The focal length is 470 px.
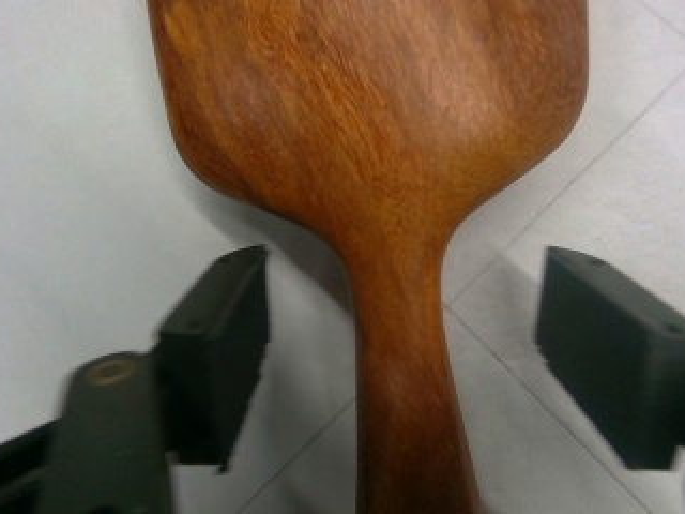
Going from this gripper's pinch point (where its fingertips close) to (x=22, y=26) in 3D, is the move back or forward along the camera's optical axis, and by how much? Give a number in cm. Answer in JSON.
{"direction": "forward", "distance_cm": 2.1}

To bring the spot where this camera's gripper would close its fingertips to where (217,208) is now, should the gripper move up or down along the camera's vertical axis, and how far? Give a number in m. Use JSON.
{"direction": "up", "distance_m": 0.019}

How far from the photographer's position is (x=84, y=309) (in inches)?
4.84

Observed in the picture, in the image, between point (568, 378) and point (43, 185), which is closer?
point (568, 378)

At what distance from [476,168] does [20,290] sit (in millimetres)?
120

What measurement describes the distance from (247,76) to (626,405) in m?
0.075

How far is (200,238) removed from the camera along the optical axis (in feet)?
0.400

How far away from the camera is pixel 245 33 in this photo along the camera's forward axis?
0.071 m

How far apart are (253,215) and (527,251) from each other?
0.070 meters

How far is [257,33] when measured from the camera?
7.1 cm

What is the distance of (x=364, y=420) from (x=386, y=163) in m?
0.042

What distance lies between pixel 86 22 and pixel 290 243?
8.5 cm

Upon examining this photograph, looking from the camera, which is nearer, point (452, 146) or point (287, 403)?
point (452, 146)

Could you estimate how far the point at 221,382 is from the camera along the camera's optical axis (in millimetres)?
68

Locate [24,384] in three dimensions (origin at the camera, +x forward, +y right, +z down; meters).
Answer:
(0.122, -0.082, 0.033)

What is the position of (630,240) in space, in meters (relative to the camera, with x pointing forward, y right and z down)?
(0.112, 0.072, -0.004)

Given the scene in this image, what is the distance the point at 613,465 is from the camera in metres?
0.108

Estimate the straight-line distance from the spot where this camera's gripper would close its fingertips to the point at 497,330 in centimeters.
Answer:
2.8

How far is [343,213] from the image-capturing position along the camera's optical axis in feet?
0.243

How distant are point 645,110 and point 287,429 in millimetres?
121

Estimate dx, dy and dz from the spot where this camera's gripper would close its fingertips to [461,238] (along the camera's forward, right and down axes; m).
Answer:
(0.004, 0.017, -0.011)

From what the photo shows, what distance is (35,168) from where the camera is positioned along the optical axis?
0.420 ft

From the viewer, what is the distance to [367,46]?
69 mm

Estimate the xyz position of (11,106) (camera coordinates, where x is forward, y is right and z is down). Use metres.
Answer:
(0.130, -0.091, -0.041)

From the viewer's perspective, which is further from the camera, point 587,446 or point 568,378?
point 587,446
